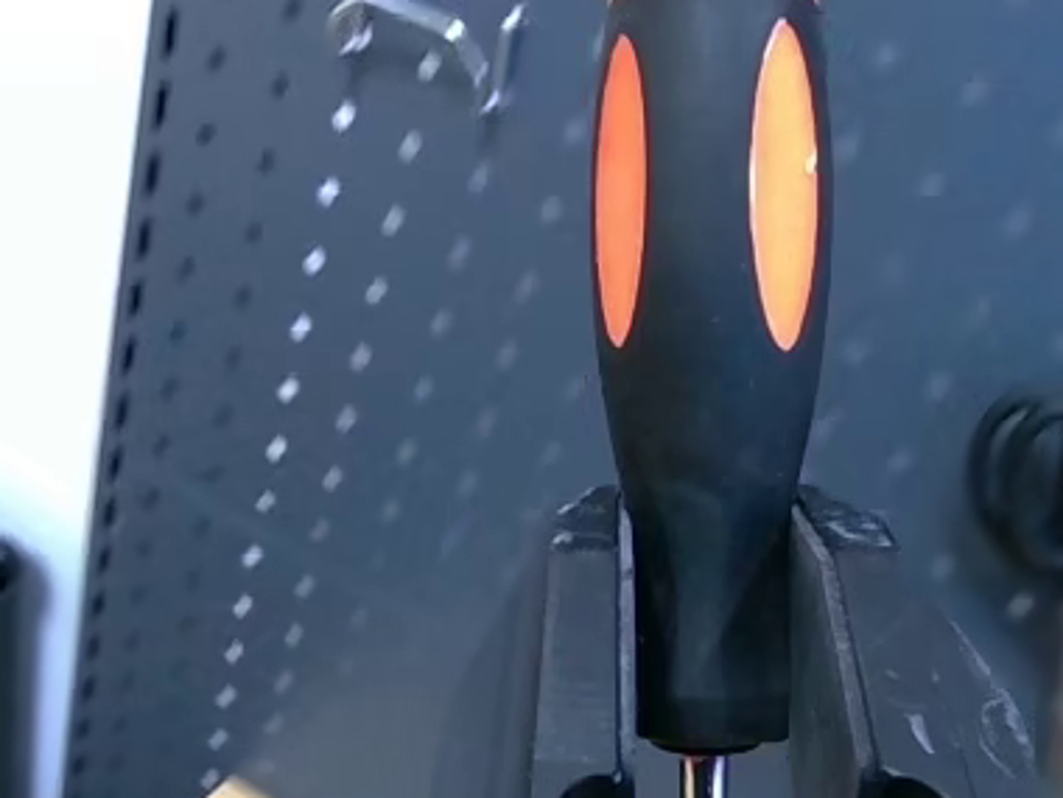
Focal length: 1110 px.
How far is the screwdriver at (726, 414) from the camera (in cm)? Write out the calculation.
True size ≈ 2.2 cm
Edge pixels: (608, 414), (809, 414)
Size in the image = 809 − 608 = 201 px
Distance = focal length × true size ÷ size in the image = 1110 × 2.2 ÷ 201 = 12.1 cm
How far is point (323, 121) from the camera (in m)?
0.34
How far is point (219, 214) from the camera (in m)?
0.36
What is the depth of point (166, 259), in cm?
37.5
